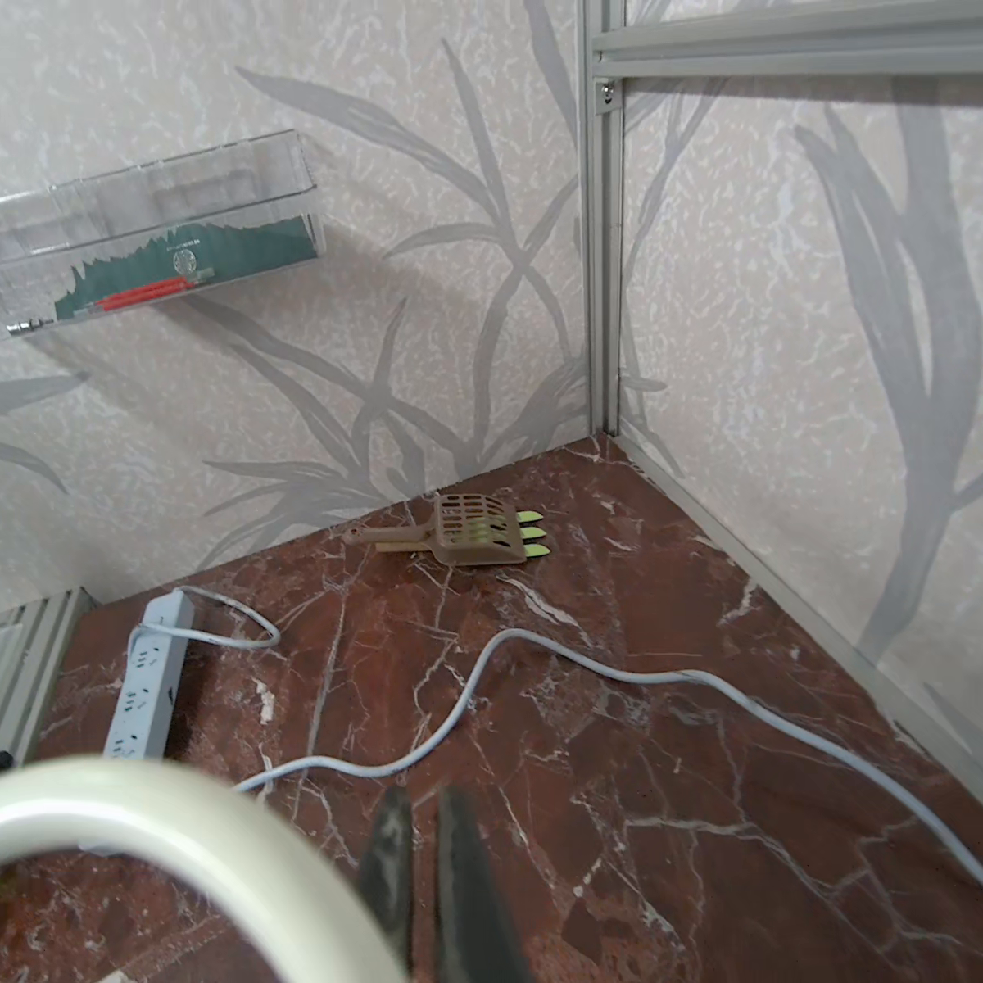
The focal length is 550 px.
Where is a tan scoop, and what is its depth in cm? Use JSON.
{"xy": [473, 534], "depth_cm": 58.8}
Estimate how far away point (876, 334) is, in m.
0.375
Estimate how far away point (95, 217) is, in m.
0.508
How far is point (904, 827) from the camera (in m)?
0.356
